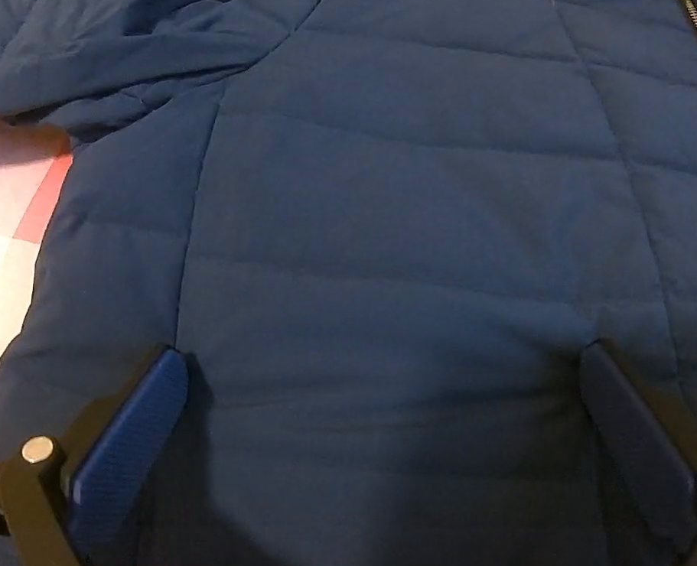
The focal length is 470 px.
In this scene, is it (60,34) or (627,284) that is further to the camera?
(60,34)

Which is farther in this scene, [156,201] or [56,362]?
[156,201]

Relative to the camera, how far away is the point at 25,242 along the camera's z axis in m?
0.153

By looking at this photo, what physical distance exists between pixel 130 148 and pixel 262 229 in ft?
0.194

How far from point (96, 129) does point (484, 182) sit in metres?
0.135

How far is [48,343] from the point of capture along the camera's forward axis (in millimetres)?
113

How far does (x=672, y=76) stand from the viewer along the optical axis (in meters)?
0.150

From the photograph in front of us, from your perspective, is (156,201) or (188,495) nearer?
(188,495)

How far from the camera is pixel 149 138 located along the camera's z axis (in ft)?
0.467

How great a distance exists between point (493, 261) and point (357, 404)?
50 mm

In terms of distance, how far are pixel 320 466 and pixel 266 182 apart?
0.080 metres

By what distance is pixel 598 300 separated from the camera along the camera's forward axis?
11.0 cm

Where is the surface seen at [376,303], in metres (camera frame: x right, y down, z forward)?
(0.007, 0.005, 0.116)

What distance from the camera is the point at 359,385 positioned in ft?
0.350

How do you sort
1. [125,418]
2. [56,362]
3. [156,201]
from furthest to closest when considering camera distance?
[156,201] → [56,362] → [125,418]

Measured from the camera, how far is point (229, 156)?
0.139m

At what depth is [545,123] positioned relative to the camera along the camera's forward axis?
13.9 centimetres

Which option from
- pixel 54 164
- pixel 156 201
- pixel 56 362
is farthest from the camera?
pixel 54 164

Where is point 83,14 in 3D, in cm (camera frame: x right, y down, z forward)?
(-11.1, -10.3, 14.7)

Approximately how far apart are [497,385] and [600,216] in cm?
5.9

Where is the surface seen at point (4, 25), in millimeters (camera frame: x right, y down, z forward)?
(-164, -110, 150)

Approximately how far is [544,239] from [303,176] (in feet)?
0.232

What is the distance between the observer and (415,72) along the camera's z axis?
0.153 metres
